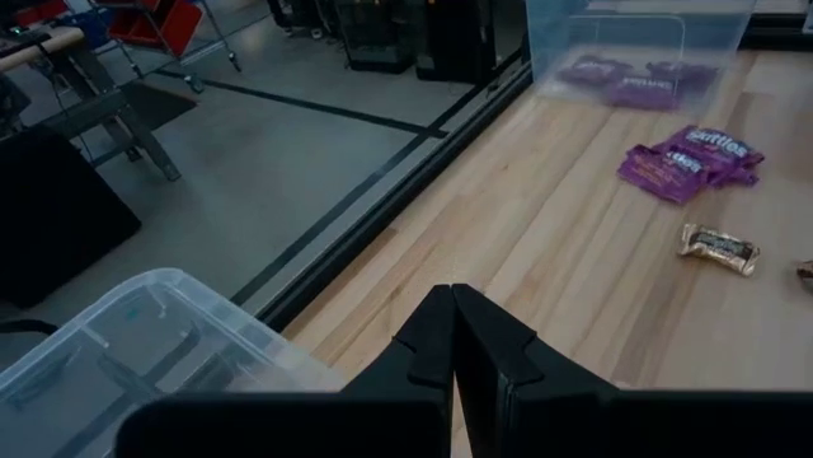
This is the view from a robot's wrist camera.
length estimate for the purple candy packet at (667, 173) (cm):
7.4
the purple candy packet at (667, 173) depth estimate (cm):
39.7
